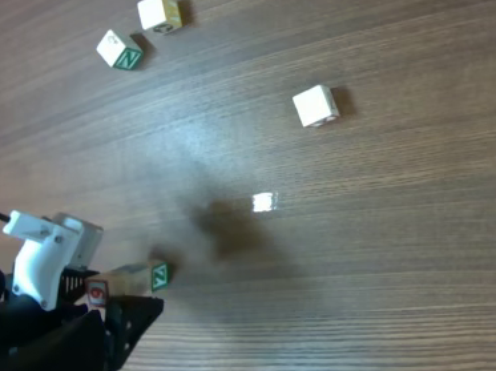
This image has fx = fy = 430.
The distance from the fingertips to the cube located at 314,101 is 33 centimeters.
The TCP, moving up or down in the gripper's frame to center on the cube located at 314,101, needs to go 3 centimeters down.
